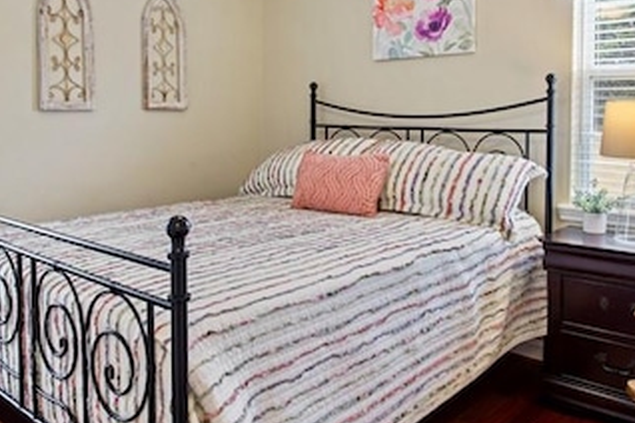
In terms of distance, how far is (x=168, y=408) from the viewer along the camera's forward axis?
158 cm

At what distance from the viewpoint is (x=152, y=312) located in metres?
1.56

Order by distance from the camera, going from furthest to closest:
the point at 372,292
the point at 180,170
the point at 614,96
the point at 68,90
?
1. the point at 180,170
2. the point at 68,90
3. the point at 614,96
4. the point at 372,292

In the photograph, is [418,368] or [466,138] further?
[466,138]

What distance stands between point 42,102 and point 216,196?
4.18 feet

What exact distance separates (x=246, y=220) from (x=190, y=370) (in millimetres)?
1435

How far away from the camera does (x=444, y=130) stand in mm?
3460

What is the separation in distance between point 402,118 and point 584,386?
5.62 ft

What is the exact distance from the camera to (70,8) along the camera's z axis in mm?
3296

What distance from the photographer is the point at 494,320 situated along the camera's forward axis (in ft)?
8.61

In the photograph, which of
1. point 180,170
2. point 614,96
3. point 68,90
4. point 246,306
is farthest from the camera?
point 180,170

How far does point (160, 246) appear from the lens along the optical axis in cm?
234

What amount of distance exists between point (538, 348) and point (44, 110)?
2.79 m

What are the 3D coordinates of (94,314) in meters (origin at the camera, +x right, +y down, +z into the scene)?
(-0.60, 0.27, 1.80)

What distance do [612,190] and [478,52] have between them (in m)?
0.98

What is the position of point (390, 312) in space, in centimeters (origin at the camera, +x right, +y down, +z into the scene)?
(24, 32, 212)

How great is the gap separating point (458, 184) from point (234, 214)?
108cm

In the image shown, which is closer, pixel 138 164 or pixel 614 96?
pixel 614 96

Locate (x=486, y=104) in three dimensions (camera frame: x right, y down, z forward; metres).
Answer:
(0.90, -0.57, 3.27)

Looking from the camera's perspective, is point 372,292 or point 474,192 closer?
point 372,292

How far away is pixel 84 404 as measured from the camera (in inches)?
71.9

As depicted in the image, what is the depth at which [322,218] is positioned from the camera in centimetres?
297

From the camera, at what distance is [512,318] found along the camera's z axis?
2.77 meters
